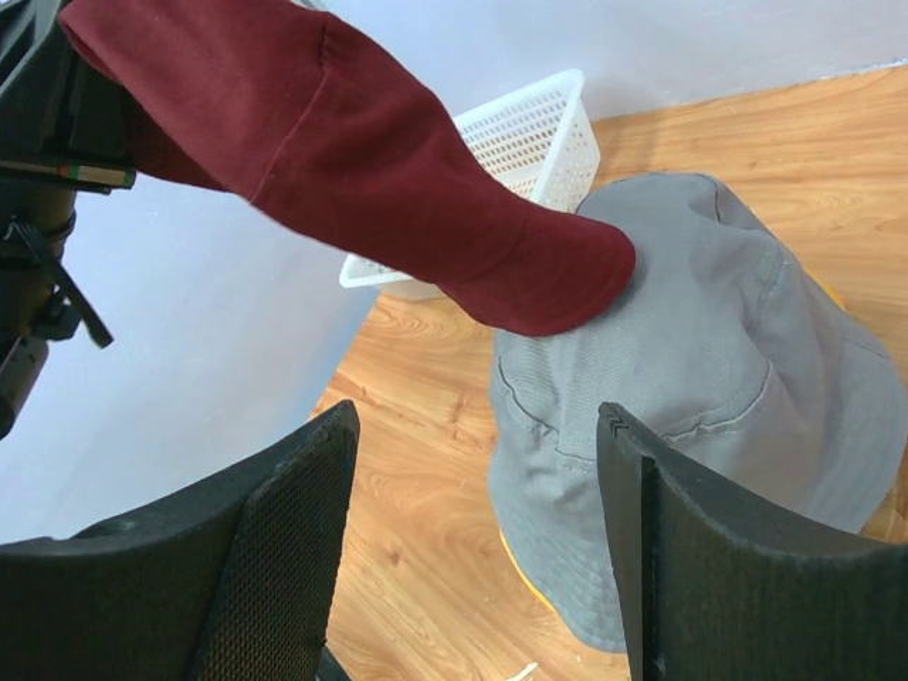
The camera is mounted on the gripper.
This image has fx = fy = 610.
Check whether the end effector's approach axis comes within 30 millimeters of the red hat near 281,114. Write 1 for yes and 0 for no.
0
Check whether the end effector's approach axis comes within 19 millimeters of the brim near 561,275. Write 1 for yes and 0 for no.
0
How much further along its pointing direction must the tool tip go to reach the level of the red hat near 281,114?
3.3 inches
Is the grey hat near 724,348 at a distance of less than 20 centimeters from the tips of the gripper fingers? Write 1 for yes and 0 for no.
1
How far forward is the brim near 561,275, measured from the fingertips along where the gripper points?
3.2 inches
